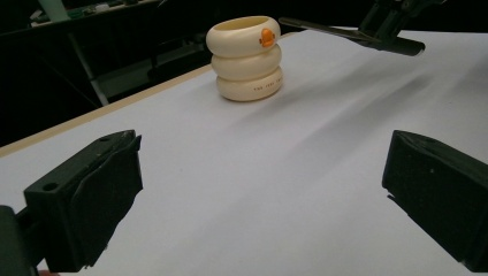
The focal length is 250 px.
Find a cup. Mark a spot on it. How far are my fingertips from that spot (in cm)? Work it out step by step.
Where the fingertips would meet: pixel (266, 142), depth ≈ 11.2 cm
Cup: pixel (243, 37), depth ≈ 30.9 cm
Ahead = object depth - fingertip depth = 30.9 - 11.2 = 19.7 cm
Right of the fingertips ≈ -1.1 cm
Down from the fingertips ≈ -12.7 cm
Straight-line distance = sqrt(ahead^2 + right^2 + down^2) = sqrt(19.7^2 + (-1.1)^2 + (-12.7)^2) = 23.5 cm
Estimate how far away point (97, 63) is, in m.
1.45
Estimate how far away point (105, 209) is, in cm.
7.0
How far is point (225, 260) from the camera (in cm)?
17.3
